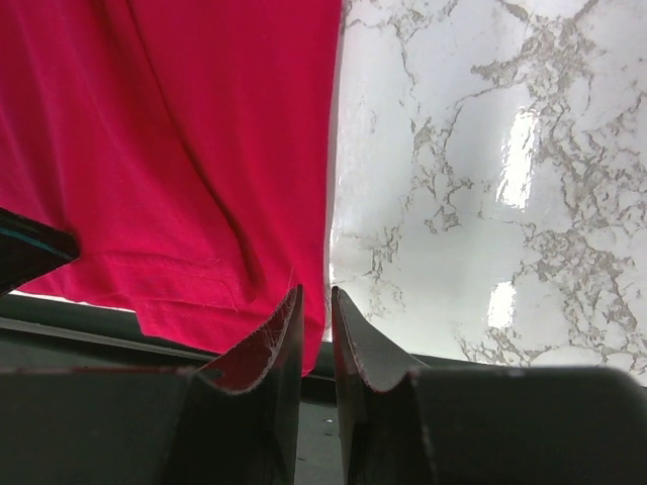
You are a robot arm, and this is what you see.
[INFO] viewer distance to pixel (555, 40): 120 millimetres
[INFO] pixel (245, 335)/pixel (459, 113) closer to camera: pixel (459, 113)
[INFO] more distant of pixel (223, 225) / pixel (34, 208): pixel (34, 208)
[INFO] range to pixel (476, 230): 146 millimetres
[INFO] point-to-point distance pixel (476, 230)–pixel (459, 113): 43 millimetres
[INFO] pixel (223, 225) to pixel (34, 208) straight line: 111 millimetres
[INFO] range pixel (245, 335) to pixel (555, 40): 169 millimetres
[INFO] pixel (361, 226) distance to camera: 159 millimetres
